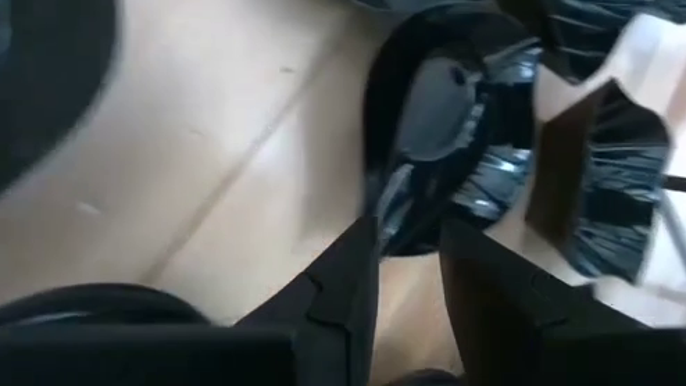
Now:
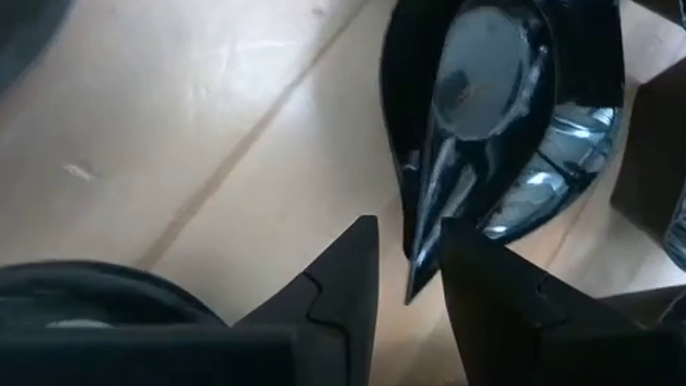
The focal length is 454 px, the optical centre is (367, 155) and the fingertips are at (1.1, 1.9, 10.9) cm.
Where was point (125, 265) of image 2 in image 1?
[129, 283]
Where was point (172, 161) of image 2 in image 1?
[170, 194]
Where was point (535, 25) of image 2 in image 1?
[480, 78]
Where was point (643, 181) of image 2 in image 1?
[546, 201]
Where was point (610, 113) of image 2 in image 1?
[527, 152]
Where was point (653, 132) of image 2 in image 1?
[553, 162]
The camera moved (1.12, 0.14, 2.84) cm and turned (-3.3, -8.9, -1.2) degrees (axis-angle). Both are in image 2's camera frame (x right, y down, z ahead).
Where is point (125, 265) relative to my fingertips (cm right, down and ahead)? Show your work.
Same point in image 1: (129, 283)
Lens distortion: small
With the camera's turn undone = (129, 283) rotated by (3.3, 8.9, 1.2) degrees = (213, 244)
Shift in x = 213 - 125 = 88 px
Pixels from centre = 213 - 367 = -154 px
Depth = (focal length * move right - pixels from centre * move ahead) / shift = (454 * 1.12 - (-154) * 2.84) / 88 = (508.48 - (-437.36)) / 88 = 945.84 / 88 = 10.7 cm
Right of the camera = (x - centre x) * depth / focal length = (125 - 367) * 10.7 / 454 = -5.7 cm
Down from the camera = (y - centre y) * depth / focal length = (265 - 155) * 10.7 / 454 = 2.6 cm
From the fingertips = (right, down, depth) - fingertips = (-5.7, 2.6, 10.7) - (1.1, 1.9, 10.9) = (-6.8, 0.7, -0.2) cm
Would the fingertips close on that exact spot? no
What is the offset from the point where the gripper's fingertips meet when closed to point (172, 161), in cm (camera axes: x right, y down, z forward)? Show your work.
Same point in image 1: (170, 194)
Lens distortion: small
With the camera's turn undone = (170, 194) rotated by (3.3, 8.9, 1.2) degrees = (249, 163)
Shift in x = 249 - 172 = 77 px
Pixels from centre = 249 - 367 = -118 px
Depth = (focal length * move right - pixels from centre * move ahead) / shift = (454 * 1.12 - (-118) * 2.84) / 77 = (508.48 - (-335.12)) / 77 = 843.6 / 77 = 11.0 cm
Right of the camera = (x - centre x) * depth / focal length = (172 - 367) * 11.0 / 454 = -4.7 cm
Down from the camera = (y - centre y) * depth / focal length = (161 - 155) * 11.0 / 454 = 0.1 cm
From the fingertips = (right, down, depth) - fingertips = (-4.7, 0.1, 11.0) - (1.1, 1.9, 10.9) = (-5.8, -1.8, 0.1) cm
Would the fingertips close on that exact spot? no
